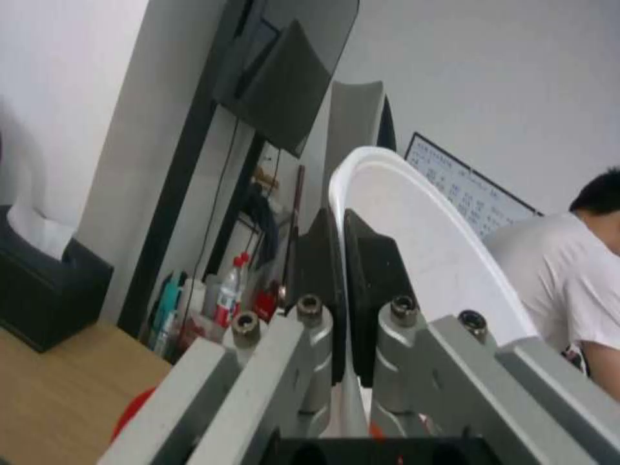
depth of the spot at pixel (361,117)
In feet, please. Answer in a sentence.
From the lens, the spot at pixel (361,117) is about 4.5 ft away.
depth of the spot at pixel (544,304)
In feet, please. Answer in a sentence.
From the lens, the spot at pixel (544,304) is about 2.6 ft away.
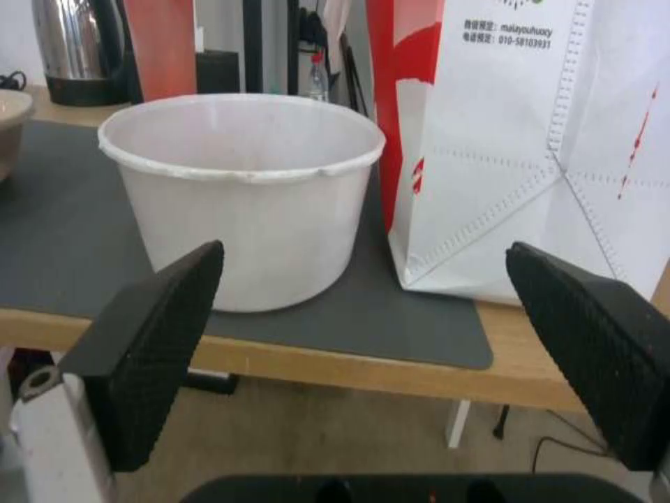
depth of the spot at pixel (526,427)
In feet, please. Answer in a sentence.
From the lens, the spot at pixel (526,427) is about 4.3 ft away.
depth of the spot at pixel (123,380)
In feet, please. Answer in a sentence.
From the lens, the spot at pixel (123,380) is about 0.2 ft away.
